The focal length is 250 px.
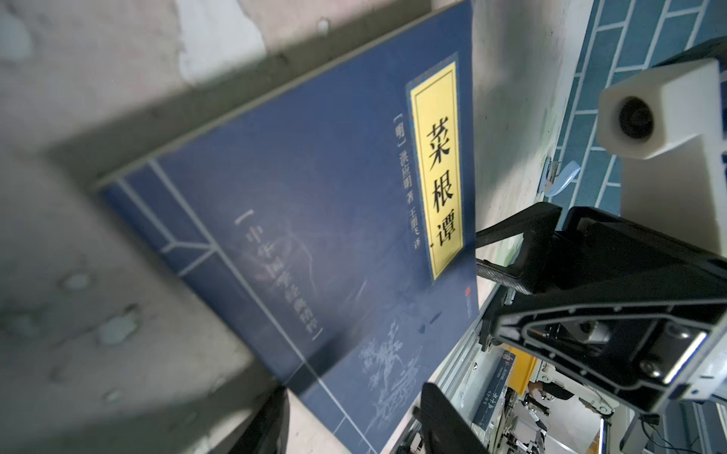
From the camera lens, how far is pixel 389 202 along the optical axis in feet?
0.295

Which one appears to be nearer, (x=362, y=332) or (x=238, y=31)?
(x=238, y=31)

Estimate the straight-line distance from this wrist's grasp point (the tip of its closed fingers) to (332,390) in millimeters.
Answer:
8

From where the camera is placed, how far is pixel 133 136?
49 mm

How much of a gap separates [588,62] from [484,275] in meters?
0.576

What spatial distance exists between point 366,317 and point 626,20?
691 mm

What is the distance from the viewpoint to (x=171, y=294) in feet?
0.199

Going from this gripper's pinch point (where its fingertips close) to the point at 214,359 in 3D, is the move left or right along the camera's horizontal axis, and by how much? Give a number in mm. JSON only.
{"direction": "left", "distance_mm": 39}

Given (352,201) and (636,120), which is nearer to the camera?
(352,201)

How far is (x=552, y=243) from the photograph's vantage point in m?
0.172

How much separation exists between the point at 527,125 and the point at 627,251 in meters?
0.199

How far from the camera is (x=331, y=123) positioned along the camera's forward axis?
0.218ft

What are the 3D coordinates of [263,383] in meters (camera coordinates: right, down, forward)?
(-0.031, 0.044, 0.089)

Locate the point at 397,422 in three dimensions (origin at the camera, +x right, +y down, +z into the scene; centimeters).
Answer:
(2.5, 9.3, 14.7)

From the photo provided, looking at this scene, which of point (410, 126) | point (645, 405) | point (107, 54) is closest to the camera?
point (107, 54)

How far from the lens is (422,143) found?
92mm

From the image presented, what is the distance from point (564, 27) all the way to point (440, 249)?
0.356 meters

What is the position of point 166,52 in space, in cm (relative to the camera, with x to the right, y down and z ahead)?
(-3.6, -3.6, 5.0)

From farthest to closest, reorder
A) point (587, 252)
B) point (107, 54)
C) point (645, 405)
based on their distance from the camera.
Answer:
point (587, 252), point (645, 405), point (107, 54)

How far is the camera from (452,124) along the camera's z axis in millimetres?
102

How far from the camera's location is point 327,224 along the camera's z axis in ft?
0.244

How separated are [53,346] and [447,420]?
92 millimetres

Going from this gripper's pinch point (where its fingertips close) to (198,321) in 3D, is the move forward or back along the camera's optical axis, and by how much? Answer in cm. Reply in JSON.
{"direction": "back", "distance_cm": 2.7}

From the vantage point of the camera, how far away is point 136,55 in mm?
47

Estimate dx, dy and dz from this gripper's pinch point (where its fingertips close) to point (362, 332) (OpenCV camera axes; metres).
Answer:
(0.004, -0.020, 0.006)

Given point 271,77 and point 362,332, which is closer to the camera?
point 271,77

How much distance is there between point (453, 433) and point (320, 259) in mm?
57
